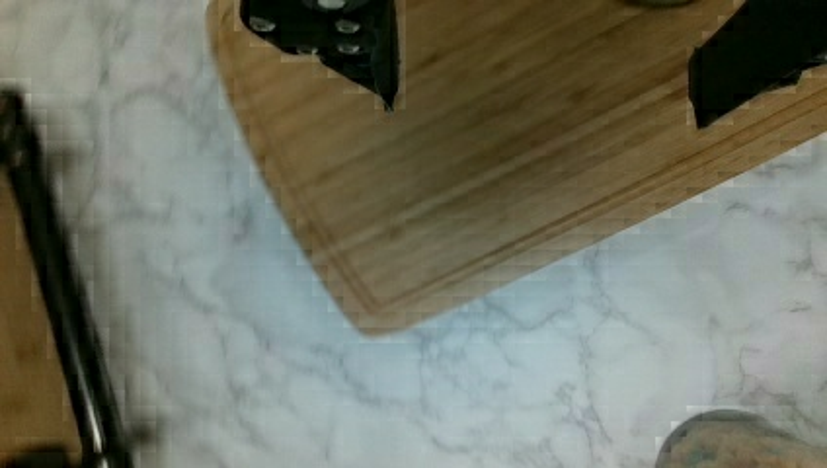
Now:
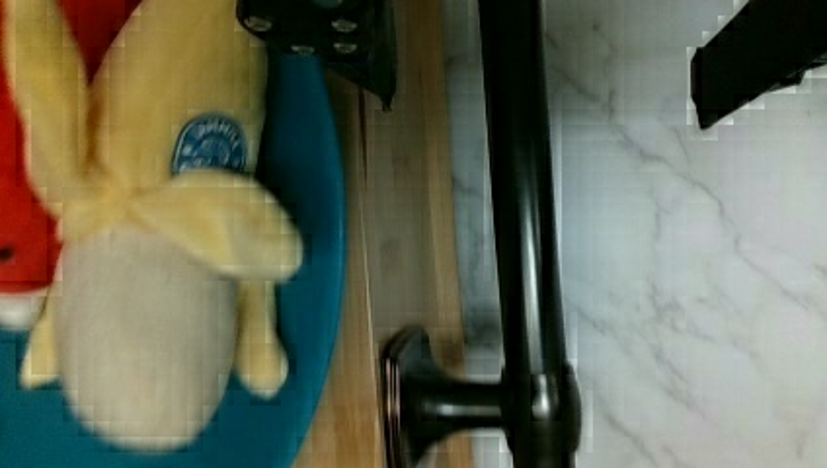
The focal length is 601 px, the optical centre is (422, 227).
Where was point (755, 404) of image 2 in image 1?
[300, 447]
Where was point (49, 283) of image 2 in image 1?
out of view
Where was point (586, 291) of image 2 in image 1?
[194, 404]
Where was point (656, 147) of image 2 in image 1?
[213, 305]
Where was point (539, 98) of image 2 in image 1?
[76, 312]
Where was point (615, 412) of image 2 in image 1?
out of view
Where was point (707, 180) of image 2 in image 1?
[243, 318]
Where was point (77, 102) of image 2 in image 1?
out of view
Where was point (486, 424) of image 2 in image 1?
out of view
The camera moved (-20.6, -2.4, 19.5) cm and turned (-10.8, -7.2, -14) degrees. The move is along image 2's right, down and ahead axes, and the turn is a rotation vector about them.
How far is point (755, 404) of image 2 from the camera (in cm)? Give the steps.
Same point in image 1: (300, 447)
Lens distortion: small
Corrected for the turn = (300, 447) rotated by (10.8, 7.2, 14) degrees = (347, 299)
Disparity in x = 347 − 755 = -408 px
Pixels from centre = 347 − 422 = -75 px
Depth = (focal length × move right − pixels from centre × move ahead) ÷ disparity = (601 × (-20.6) − (-75) × 19.5) ÷ (-408) = (-12380.6 − (-1462.5)) ÷ (-408) = -10918.1 ÷ (-408) = 26.8 cm
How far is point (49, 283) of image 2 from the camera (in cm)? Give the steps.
Same point in image 1: out of view, so can't triangulate
Estimated depth ≈ 17.8 cm
